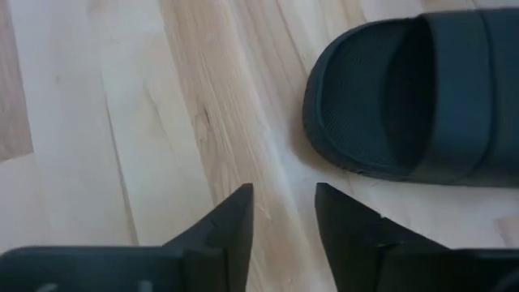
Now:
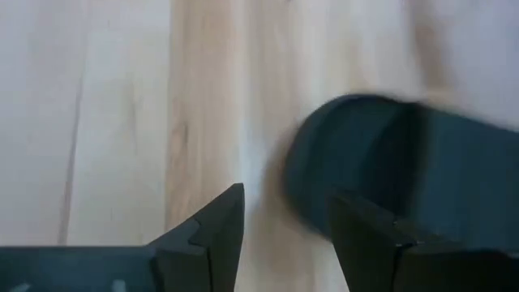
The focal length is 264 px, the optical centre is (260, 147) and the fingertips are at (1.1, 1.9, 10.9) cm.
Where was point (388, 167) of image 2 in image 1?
[409, 90]
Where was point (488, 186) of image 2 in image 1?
out of view
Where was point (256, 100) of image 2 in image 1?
[262, 65]
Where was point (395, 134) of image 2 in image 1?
[407, 55]
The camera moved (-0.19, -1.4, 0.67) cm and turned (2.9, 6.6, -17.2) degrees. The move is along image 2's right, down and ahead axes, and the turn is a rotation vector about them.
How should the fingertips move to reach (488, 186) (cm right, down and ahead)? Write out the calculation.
In image 1: out of view, so can't triangulate
Depth: about 16.4 cm
Right of the camera: about 14.4 cm
Down from the camera: about 2.5 cm
Offset = (right, down, depth) - fingertips = (14.4, 2.5, 16.4) - (1.1, 1.9, 10.9) = (13.3, 0.6, 5.5) cm
Between the fingers? no
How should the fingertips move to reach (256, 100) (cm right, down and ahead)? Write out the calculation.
In image 1: (262, 65)
Lens distortion: small
Without the rotation = (262, 65) rotated by (-2.9, -6.6, 17.2) degrees = (254, 79)
Parallax in y = 79 - 100 = -21 px
Pixels from centre = 79 - 147 = -68 px
Depth = (focal length * move down - pixels from centre * move ahead) / parallax = (264 * (-1.4) - (-68) * 0.67) / (-21) = (-369.6 - (-45.56)) / (-21) = -324.04 / (-21) = 15.4 cm
Right of the camera = (x - centre x) * depth / focal length = (256 - 260) * 15.4 / 264 = -0.2 cm
Down from the camera = (y - centre y) * depth / focal length = (100 - 147) * 15.4 / 264 = -2.7 cm
Offset = (right, down, depth) - fingertips = (-0.2, -2.7, 15.4) - (1.1, 1.9, 10.9) = (-1.3, -4.6, 4.5) cm
Between the fingers? no
